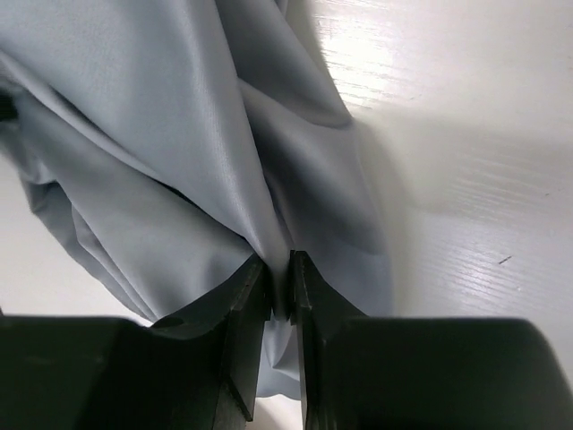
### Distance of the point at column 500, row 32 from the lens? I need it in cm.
12.6 cm

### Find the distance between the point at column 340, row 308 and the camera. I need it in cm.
8.5 cm

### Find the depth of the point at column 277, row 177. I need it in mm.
169 mm

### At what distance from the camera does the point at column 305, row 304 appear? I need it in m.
0.087 m

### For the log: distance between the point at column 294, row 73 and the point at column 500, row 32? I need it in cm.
7.9 cm

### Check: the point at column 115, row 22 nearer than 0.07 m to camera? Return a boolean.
false

